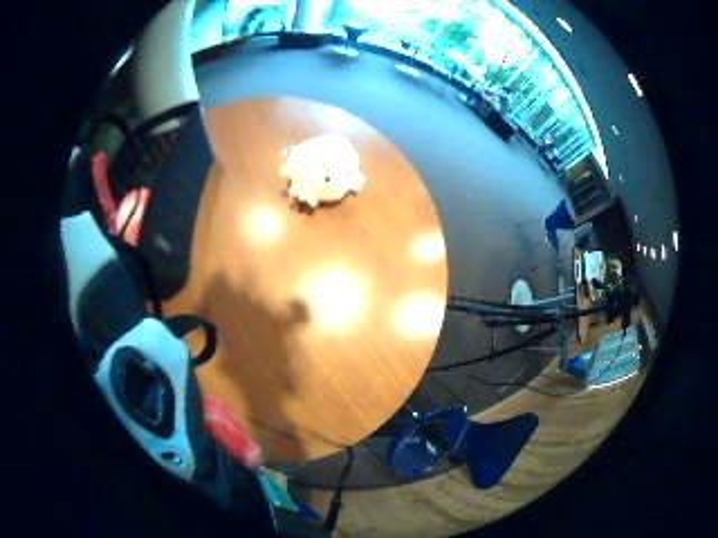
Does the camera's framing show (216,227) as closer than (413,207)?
Yes

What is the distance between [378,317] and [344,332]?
65 millimetres

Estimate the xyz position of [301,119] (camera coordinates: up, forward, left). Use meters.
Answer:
(0.404, 0.382, 0.182)

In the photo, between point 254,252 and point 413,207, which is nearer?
point 254,252

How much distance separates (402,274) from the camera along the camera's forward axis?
330mm

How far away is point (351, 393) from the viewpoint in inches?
9.48

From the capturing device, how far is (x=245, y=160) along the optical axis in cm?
30.4

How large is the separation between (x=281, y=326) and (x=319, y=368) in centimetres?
9.4

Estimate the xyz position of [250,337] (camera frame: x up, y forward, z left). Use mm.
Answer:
(-127, 224, 184)

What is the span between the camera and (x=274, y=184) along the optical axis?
12.12 inches

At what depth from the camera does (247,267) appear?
253mm

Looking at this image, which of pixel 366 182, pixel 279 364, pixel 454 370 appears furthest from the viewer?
pixel 454 370

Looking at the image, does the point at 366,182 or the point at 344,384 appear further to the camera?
the point at 366,182

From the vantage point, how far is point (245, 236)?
26.5 cm

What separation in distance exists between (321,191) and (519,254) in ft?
7.803

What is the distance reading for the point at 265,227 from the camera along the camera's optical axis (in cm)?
28.0

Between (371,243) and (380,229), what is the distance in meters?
0.038

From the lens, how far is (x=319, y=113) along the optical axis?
40.8 centimetres

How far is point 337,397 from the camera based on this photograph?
9.17 inches

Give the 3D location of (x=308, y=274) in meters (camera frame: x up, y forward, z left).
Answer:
(-0.027, 0.280, 0.095)

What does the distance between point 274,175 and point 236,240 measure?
0.160m

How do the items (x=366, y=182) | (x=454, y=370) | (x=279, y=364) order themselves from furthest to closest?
(x=454, y=370) → (x=366, y=182) → (x=279, y=364)

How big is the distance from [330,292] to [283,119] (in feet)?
1.640
